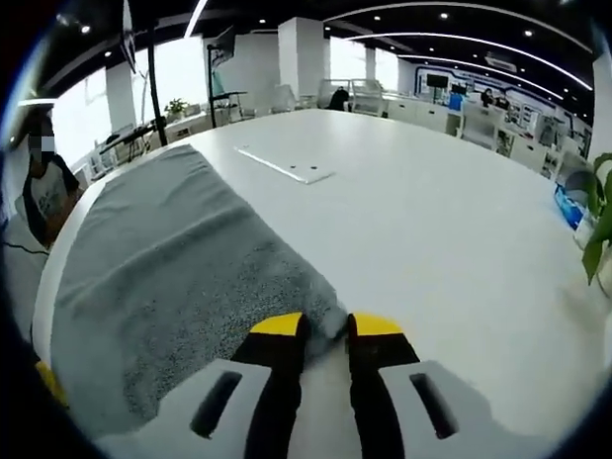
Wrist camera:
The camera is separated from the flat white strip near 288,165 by 32.9 cm.
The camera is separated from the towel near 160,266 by 16.6 cm.
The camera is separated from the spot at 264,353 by 7.1 cm.
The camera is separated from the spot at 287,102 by 289.9 cm.
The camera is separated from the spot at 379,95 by 213.6 cm.
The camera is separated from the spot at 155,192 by 30.4 cm.
